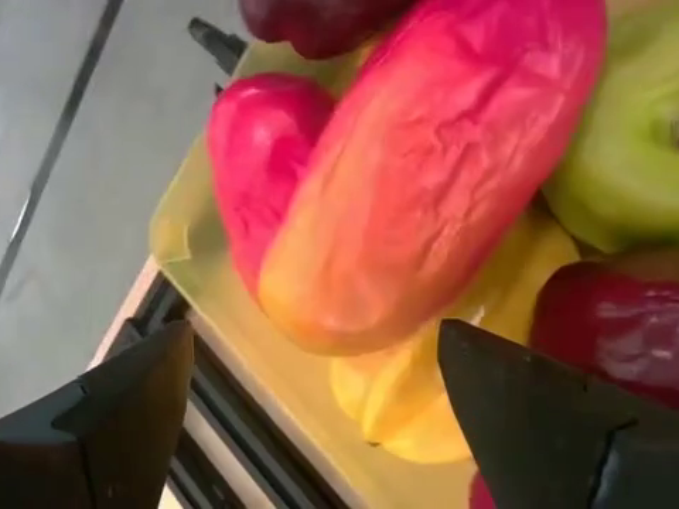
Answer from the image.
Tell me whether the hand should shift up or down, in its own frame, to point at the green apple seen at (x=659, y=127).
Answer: up
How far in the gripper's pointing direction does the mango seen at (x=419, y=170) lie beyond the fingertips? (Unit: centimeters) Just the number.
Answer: 1.2
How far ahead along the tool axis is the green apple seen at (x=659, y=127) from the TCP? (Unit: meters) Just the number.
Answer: 0.019
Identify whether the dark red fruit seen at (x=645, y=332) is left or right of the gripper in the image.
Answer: right
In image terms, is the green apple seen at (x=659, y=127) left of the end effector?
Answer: no
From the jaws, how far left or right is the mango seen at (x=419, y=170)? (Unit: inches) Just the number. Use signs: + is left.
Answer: -0.9
